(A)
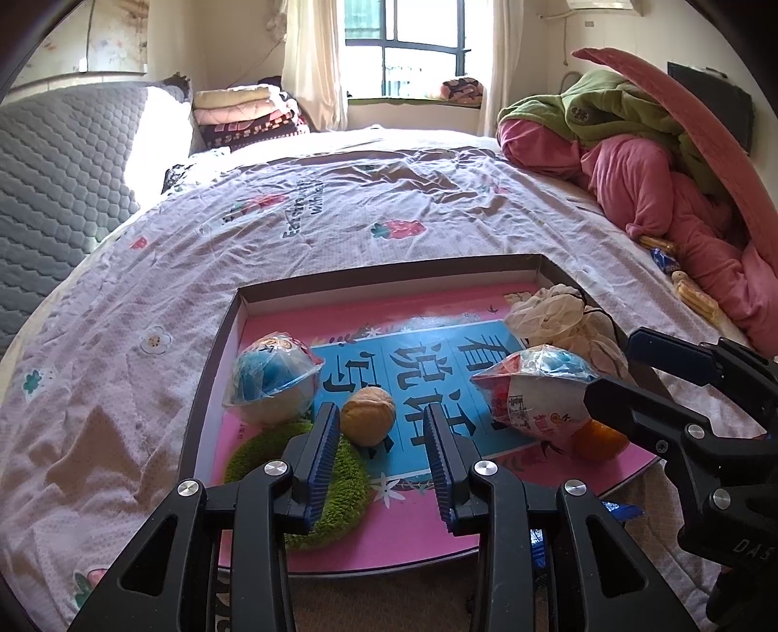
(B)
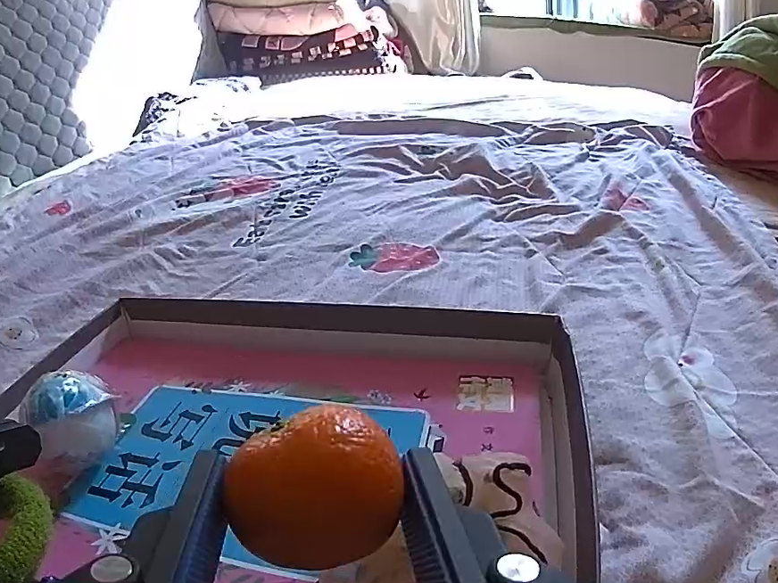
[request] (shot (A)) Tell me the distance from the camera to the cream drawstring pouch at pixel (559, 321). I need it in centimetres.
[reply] 17.6 centimetres
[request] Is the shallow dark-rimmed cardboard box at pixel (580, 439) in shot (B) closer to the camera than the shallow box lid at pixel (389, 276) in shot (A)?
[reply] yes
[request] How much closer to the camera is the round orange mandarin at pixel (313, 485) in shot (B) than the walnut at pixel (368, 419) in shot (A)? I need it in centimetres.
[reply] 4.8 centimetres
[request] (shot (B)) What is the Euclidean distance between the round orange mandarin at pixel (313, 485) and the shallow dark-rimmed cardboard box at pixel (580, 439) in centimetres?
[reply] 16.0 centimetres
